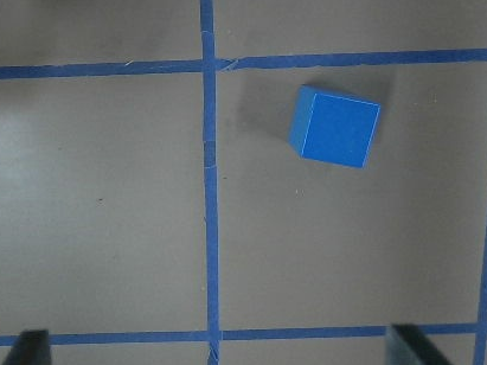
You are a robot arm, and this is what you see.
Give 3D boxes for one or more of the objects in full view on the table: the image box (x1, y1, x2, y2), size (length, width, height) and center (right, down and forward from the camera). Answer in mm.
1. blue cube: [289, 85, 380, 168], [53, 50, 50], [64, -46, 430] mm

